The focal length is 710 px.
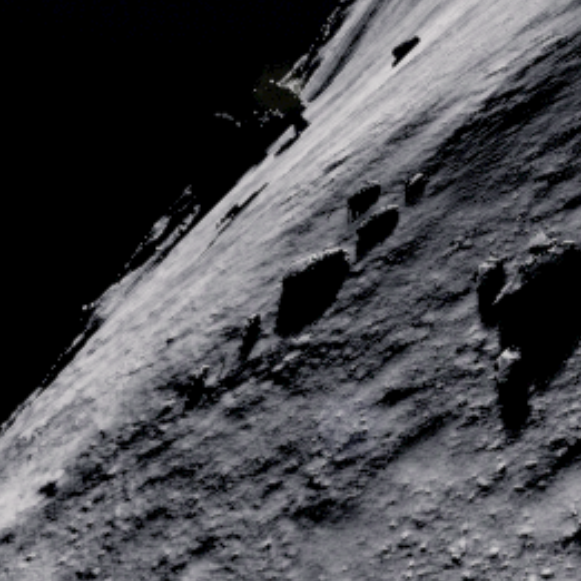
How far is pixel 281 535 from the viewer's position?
1004 cm

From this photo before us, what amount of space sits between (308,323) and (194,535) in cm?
483

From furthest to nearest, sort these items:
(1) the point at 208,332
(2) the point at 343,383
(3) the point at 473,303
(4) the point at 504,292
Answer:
(1) the point at 208,332 → (2) the point at 343,383 → (3) the point at 473,303 → (4) the point at 504,292

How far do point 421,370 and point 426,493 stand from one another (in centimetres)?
233

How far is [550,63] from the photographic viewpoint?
50.6 ft

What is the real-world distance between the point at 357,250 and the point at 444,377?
236 inches

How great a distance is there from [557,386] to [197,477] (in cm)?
700

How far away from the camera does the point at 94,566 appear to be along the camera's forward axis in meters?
13.2

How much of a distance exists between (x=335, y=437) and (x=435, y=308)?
2.66 metres

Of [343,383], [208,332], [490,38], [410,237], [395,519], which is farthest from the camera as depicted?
[490,38]

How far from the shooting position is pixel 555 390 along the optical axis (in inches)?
331

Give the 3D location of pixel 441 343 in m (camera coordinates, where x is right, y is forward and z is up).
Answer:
(2.30, 10.78, -0.77)

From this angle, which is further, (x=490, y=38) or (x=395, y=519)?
(x=490, y=38)

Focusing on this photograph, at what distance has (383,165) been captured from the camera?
1844cm

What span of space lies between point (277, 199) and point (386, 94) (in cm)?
635

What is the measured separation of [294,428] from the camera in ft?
39.2

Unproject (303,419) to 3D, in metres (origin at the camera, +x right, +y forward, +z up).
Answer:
(0.24, 11.97, -2.08)

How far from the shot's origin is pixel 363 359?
12073 mm

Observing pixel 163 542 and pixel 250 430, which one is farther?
pixel 250 430

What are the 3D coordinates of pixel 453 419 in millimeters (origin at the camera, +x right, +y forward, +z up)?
(2121, 9347, -1637)

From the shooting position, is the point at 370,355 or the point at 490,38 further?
the point at 490,38

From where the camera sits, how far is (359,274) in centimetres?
1467

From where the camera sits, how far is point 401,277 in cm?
1329
